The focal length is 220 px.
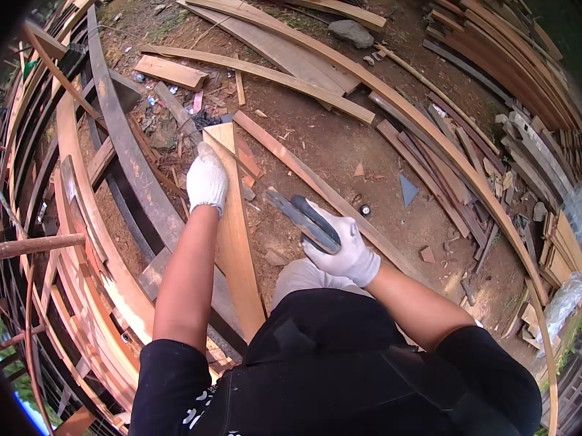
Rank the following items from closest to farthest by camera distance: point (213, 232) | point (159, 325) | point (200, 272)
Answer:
point (159, 325) → point (200, 272) → point (213, 232)

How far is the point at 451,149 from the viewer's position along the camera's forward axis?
1080 millimetres

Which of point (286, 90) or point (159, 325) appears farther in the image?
point (286, 90)

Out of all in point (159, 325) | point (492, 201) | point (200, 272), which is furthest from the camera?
point (492, 201)

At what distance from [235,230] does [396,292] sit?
1.065 feet

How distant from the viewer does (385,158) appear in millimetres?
1240

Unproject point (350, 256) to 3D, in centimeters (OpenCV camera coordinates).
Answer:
(8.3, 5.5, 30.6)

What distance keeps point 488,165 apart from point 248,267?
1.82 metres

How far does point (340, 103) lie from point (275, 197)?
1.08m

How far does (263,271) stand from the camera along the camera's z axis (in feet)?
4.44

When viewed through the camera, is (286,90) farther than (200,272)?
Yes

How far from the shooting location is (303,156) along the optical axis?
128.7cm

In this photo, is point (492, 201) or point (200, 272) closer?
point (200, 272)

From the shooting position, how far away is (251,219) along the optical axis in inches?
52.16

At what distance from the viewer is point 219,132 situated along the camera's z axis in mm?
415

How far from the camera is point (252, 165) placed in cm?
130.2

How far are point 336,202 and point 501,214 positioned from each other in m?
1.22

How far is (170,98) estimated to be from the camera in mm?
1332

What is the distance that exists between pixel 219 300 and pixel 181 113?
1348 millimetres

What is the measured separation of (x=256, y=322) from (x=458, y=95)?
1.99 meters

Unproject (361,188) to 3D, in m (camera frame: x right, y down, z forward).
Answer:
(0.417, -0.178, 1.277)

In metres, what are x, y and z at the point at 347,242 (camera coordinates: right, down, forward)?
(0.079, 0.035, 0.305)

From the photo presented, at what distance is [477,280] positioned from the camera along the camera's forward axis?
4.008 ft
